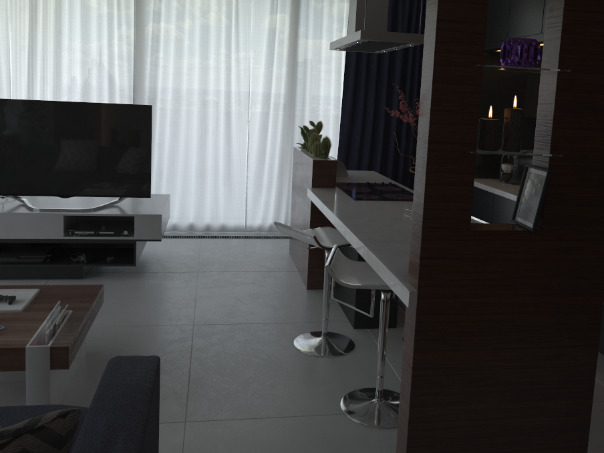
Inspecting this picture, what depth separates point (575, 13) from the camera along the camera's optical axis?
6.34ft

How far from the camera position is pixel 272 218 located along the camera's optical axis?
240 inches

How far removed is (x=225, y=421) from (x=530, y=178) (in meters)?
1.63

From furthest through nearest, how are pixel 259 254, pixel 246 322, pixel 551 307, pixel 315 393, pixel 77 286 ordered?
1. pixel 259 254
2. pixel 246 322
3. pixel 77 286
4. pixel 315 393
5. pixel 551 307

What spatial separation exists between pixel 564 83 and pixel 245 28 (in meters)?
4.14

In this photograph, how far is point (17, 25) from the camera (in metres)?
5.32

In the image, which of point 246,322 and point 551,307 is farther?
point 246,322

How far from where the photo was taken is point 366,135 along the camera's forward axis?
596 centimetres

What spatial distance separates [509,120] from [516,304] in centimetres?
66

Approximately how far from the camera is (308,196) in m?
4.19

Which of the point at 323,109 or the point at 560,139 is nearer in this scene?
the point at 560,139

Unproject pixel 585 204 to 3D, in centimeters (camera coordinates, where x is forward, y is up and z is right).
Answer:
(210, 8, 102)

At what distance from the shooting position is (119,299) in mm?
4056

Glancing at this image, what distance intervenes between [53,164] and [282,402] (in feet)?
8.64

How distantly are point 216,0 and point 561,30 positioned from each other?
424 cm

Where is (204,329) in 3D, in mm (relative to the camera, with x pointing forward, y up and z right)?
(3620, -611, -583)

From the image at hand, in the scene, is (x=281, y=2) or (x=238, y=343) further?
(x=281, y=2)

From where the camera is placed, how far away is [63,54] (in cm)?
545

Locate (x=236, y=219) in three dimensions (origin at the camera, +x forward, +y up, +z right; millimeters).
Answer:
(6002, 74, -663)

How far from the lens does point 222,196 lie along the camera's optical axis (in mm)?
5955

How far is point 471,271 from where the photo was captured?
2.08 m

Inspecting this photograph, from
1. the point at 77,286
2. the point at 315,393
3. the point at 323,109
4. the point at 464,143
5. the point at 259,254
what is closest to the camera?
the point at 464,143

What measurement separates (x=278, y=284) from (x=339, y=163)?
1105mm
